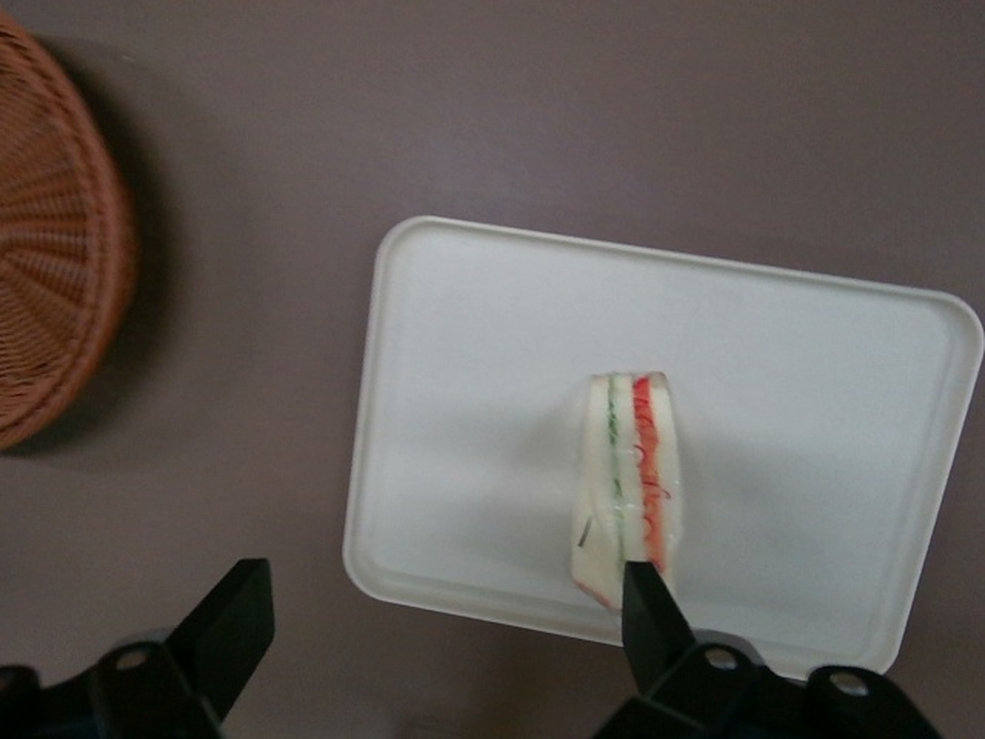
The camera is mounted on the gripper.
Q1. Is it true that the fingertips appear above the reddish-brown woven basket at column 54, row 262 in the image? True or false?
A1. false

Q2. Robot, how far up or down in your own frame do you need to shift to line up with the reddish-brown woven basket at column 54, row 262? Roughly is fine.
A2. 9 cm up

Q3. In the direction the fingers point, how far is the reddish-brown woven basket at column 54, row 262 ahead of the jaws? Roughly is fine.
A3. 26 cm

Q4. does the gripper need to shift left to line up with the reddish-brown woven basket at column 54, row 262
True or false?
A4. true

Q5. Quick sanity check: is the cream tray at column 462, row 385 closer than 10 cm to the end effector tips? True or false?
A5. false

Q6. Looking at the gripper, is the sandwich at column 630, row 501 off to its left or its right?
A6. right

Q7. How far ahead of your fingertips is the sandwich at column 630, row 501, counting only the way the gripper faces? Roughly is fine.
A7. 18 cm

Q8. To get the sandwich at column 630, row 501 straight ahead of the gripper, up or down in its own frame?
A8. down

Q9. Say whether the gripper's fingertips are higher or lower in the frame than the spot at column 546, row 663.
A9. higher

